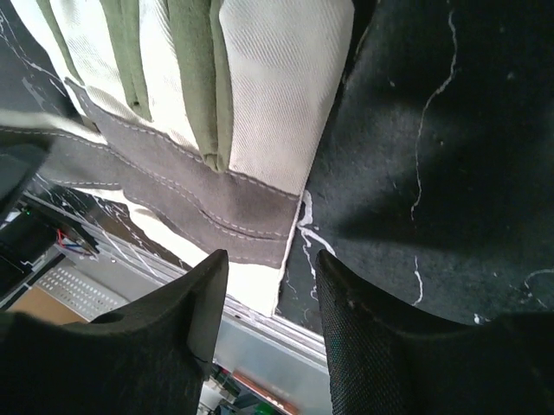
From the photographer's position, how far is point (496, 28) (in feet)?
0.221

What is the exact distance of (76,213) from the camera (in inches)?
15.98

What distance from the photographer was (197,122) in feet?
0.414

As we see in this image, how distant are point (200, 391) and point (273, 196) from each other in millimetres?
76

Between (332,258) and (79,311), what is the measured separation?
94.9 cm

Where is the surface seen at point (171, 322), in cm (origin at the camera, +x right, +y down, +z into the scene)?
(-2.3, 2.4, 7.3)

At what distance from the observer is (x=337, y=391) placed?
0.104 metres

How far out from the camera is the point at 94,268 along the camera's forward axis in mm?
693

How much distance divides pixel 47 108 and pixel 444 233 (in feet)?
0.790

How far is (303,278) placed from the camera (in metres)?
0.206

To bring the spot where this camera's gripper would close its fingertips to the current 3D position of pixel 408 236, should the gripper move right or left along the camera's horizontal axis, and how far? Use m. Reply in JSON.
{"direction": "right", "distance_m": 0.052}

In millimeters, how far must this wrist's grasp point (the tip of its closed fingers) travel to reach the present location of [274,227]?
16

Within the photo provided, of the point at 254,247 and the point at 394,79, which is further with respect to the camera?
the point at 254,247

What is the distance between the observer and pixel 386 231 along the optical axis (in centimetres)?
13.3

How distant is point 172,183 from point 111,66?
0.060 metres

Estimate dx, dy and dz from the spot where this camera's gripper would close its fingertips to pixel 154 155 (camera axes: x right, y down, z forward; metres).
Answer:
(-0.056, -0.046, 0.013)

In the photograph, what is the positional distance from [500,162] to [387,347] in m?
0.061

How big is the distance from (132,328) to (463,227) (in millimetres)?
101

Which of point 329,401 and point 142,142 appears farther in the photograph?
point 329,401

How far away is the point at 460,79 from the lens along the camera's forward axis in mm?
78

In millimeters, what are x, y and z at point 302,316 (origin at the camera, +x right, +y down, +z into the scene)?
(19, 79, 257)

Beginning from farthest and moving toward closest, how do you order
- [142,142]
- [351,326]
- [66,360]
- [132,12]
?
[142,142] → [132,12] → [351,326] → [66,360]

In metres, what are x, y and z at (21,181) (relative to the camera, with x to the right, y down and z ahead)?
(-0.150, -0.018, 0.196)

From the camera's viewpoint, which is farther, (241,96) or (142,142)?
(142,142)

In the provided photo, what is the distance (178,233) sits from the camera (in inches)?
8.39

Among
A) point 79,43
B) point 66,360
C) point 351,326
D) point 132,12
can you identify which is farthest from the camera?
point 79,43

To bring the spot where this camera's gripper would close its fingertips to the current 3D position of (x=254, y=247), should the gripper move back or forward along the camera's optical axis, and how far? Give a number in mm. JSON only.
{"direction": "forward", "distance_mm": 31}
